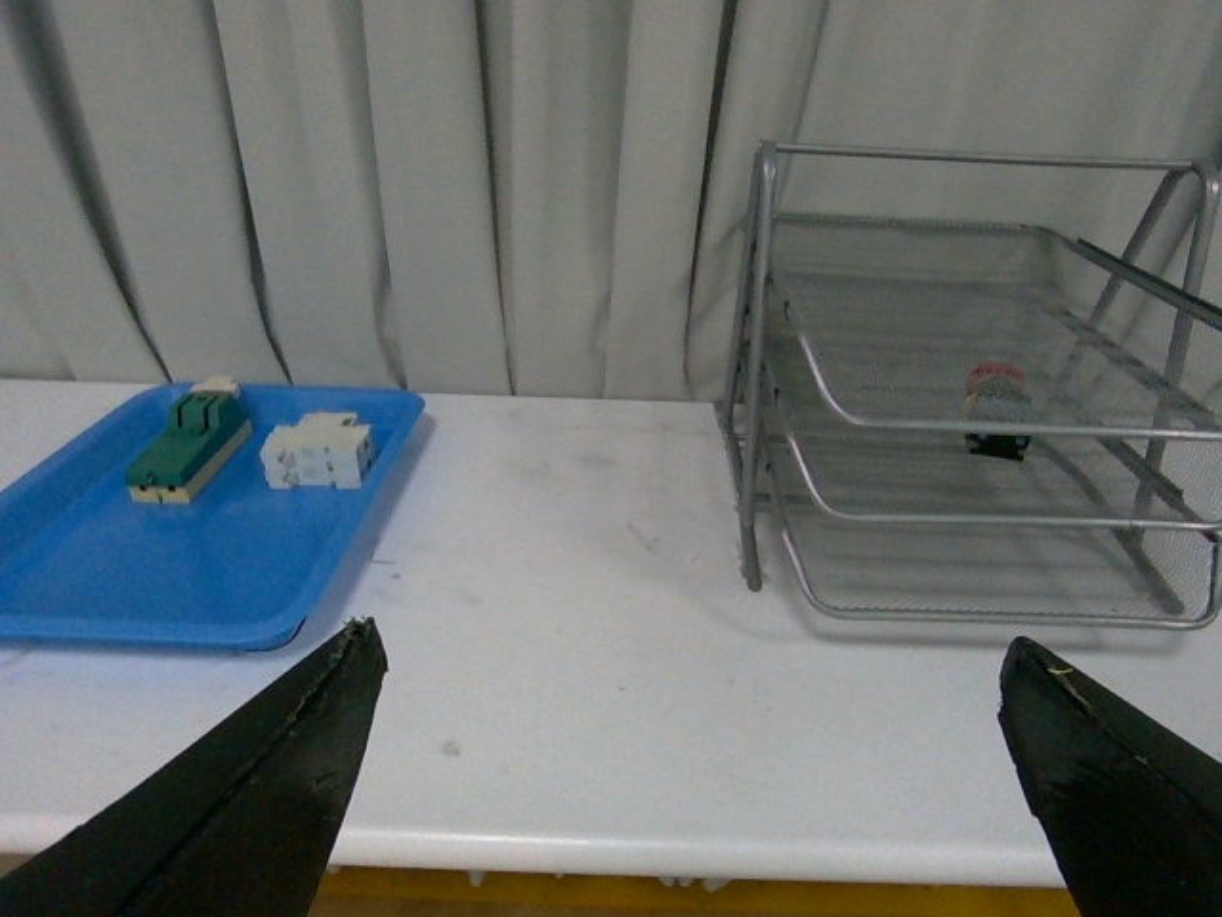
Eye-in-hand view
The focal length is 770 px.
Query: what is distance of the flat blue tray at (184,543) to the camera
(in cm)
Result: 54
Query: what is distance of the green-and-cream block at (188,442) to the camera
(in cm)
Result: 62
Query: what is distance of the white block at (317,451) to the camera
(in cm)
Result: 60
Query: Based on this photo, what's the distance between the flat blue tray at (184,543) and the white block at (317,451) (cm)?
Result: 12
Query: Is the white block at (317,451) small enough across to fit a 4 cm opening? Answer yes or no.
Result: no
